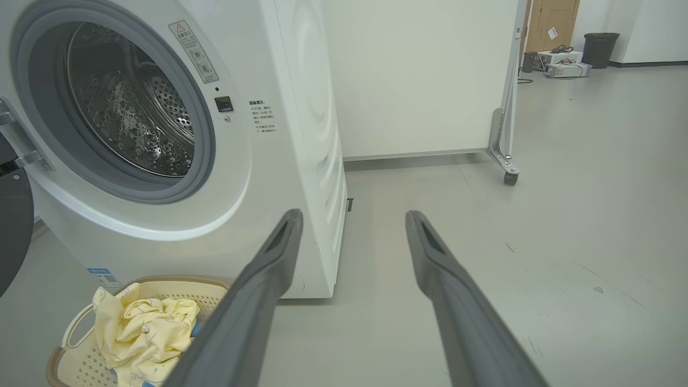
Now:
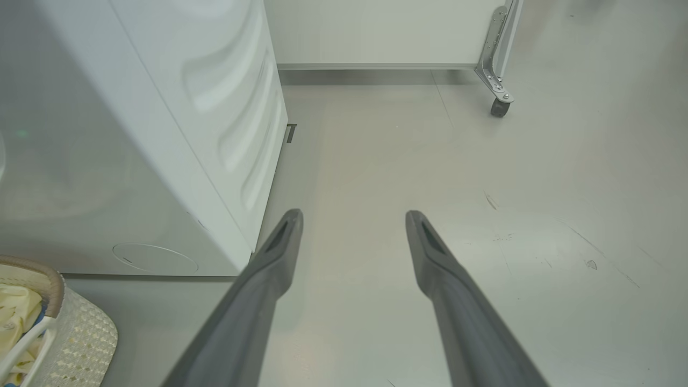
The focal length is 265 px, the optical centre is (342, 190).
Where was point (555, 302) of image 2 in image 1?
[569, 317]
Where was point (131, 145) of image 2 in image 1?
[303, 202]
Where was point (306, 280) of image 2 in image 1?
[374, 303]
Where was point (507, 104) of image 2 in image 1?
[516, 175]
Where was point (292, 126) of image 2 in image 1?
[350, 199]
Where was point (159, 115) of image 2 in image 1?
[312, 188]
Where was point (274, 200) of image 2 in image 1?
[344, 250]
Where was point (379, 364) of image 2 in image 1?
[435, 359]
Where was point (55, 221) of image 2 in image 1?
[233, 250]
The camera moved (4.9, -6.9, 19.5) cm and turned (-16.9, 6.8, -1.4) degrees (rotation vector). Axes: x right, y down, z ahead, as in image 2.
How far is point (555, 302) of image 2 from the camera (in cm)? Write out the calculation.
In image 1: (569, 317)
Lens distortion: too large to triangulate
Depth: about 36.4 cm
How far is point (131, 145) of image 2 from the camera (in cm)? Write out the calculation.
In image 1: (303, 202)
Lens distortion: small
Without the rotation = (303, 202) rotated by (16.9, -6.8, 1.4) degrees = (269, 120)
Parallax in x = 269 - 131 = 138 px
Pixels from centre = 269 - 342 = -73 px
Depth = (focal length * move right - pixels from centre * move ahead) / parallax = (265 * 4.9 - (-73) * 19.5) / 138 = (1298.5 - (-1423.5)) / 138 = 2722 / 138 = 19.7 cm
